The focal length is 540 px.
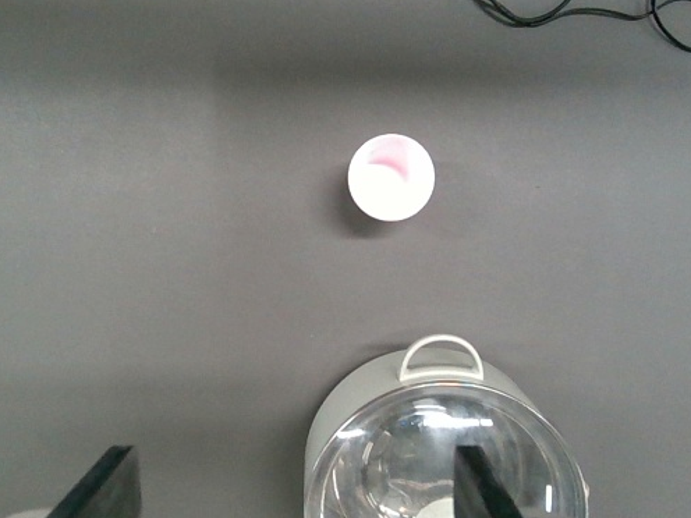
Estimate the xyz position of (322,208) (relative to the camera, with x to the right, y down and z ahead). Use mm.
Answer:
(-25, -53, 567)

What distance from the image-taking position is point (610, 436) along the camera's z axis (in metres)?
0.59

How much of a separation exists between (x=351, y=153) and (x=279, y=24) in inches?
5.97

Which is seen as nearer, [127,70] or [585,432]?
[127,70]

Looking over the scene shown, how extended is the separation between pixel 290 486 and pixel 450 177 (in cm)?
37.6

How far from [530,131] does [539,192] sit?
0.06 m

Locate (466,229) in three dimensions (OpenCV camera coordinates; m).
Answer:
(0.126, -0.031, 0.574)

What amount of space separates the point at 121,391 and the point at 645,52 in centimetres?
65.7

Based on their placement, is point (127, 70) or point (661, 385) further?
point (661, 385)

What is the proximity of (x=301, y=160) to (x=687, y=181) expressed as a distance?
15.95 inches

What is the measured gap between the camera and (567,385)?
587mm

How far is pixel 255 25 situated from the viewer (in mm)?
555

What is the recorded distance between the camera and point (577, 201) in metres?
0.58

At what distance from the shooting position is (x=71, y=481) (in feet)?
1.88

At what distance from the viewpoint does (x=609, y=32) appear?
0.57m

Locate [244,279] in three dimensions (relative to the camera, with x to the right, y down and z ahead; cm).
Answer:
(-10.7, 2.2, 56.8)

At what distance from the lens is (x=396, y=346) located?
1.896ft

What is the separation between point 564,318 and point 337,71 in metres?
0.35

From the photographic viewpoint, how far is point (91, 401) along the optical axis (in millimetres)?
569

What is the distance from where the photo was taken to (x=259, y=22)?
0.56 meters
